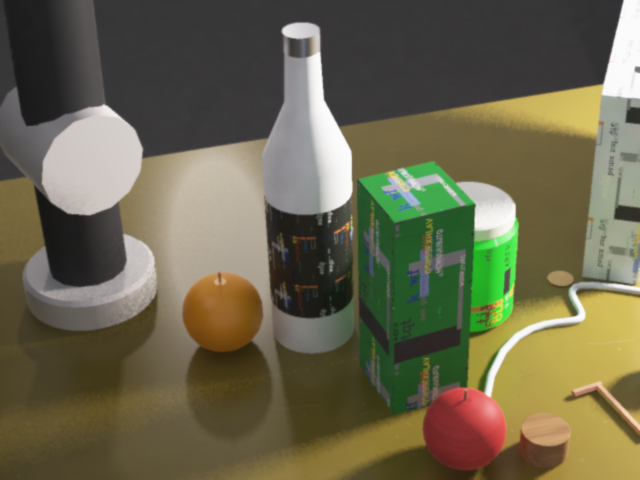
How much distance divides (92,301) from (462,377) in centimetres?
34.9

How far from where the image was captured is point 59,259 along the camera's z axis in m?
1.158

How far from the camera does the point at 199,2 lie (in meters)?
3.608

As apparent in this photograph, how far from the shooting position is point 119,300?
116.1 cm

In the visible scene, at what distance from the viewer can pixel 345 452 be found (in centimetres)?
102.4

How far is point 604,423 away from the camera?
104.4cm

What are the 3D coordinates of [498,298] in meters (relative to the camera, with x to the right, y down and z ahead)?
(0.162, 0.053, 1.132)

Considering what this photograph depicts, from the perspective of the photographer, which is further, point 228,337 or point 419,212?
point 228,337

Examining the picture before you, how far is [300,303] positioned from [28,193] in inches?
16.86

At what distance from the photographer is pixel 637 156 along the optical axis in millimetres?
1130

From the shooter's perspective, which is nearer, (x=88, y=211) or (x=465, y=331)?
(x=465, y=331)

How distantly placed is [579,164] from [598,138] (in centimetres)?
26.9

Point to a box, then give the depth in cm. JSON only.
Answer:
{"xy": [414, 283], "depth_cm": 99.1}

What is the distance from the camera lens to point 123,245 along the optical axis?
3.902 feet

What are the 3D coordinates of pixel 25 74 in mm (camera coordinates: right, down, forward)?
(-250, -140, 1056)

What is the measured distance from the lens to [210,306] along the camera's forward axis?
1.098 metres

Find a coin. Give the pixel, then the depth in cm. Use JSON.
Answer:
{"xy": [560, 279], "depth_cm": 121.3}

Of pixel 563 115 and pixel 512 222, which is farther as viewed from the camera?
pixel 563 115

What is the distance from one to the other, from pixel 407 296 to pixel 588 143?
52.6 cm
